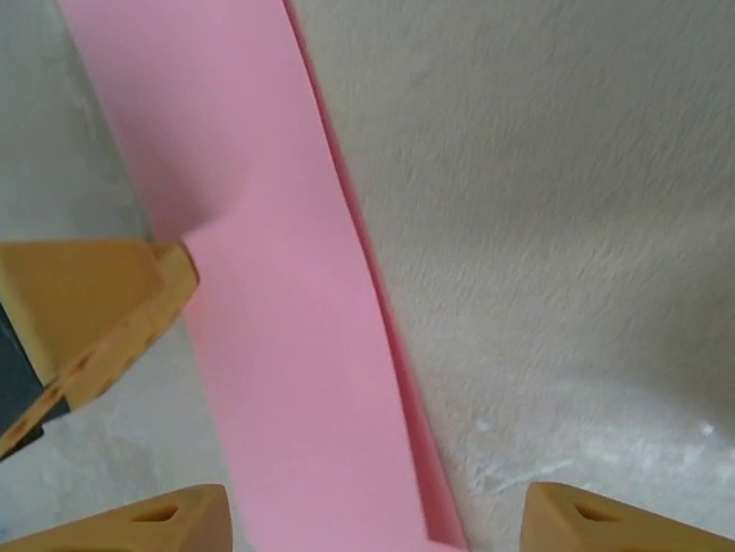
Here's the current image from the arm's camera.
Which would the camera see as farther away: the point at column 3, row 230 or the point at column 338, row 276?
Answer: the point at column 3, row 230
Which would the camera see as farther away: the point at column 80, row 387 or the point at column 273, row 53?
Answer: the point at column 80, row 387
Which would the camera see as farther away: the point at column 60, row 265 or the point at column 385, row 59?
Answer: the point at column 60, row 265
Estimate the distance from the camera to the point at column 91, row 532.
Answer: 74 mm
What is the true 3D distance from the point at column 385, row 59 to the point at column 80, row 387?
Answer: 141 mm
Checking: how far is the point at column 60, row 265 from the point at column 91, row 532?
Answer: 89 mm
